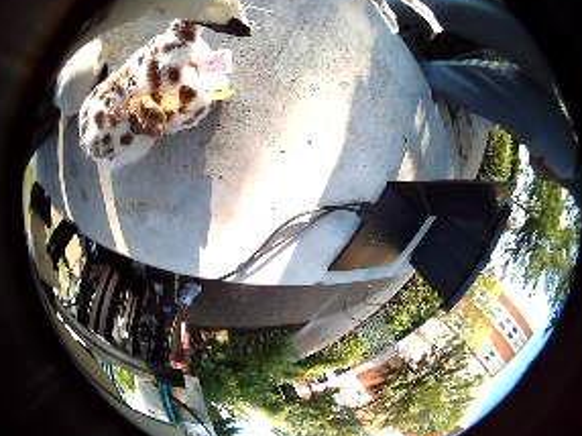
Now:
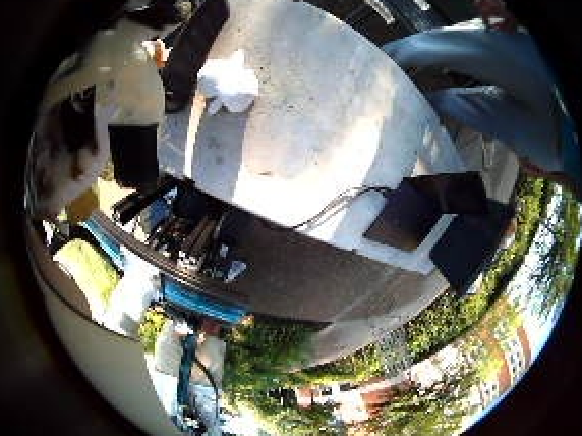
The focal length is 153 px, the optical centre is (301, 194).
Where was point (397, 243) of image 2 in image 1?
[373, 263]
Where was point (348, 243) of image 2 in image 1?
[309, 279]
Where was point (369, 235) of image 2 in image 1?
[337, 266]
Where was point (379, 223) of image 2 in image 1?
[349, 250]
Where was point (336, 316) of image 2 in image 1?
[313, 315]
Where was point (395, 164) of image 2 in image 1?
[377, 161]
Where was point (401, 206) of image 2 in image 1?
[382, 224]
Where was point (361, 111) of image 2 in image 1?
[312, 60]
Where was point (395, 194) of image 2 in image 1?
[375, 209]
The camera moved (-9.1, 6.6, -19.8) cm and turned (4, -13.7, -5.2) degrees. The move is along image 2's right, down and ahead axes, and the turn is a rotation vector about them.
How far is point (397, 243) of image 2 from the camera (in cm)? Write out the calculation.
In image 1: (373, 263)
Lens distortion: too large to triangulate
Estimated depth ≈ 54.1 cm
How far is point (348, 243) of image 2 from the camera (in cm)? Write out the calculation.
In image 1: (309, 279)
Lens distortion: too large to triangulate
Estimated depth ≈ 52.5 cm
